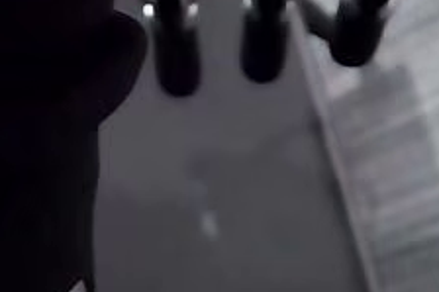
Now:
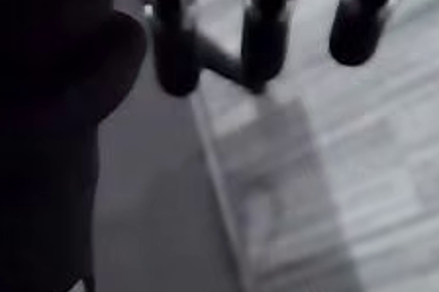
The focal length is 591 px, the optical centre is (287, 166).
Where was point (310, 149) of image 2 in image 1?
[416, 116]
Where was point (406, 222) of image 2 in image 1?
out of view
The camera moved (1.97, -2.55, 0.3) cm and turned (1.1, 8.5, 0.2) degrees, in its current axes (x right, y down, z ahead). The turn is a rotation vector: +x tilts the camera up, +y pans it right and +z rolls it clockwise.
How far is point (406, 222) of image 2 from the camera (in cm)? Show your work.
Match in image 1: out of view, so can't triangulate
Depth ≈ 62.8 cm
